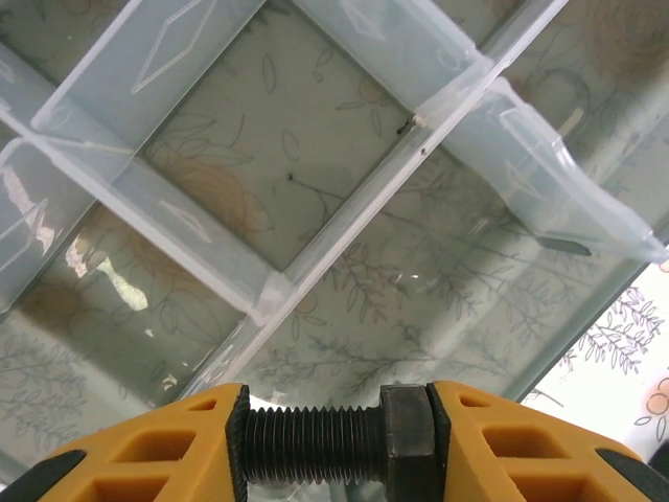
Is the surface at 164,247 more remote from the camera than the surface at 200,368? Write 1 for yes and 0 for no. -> 0
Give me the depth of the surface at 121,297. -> approximately 14.4 cm
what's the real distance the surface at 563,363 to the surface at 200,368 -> approximately 14.1 cm
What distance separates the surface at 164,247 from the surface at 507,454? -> approximately 7.8 cm
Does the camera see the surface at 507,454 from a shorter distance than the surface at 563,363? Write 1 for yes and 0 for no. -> 1
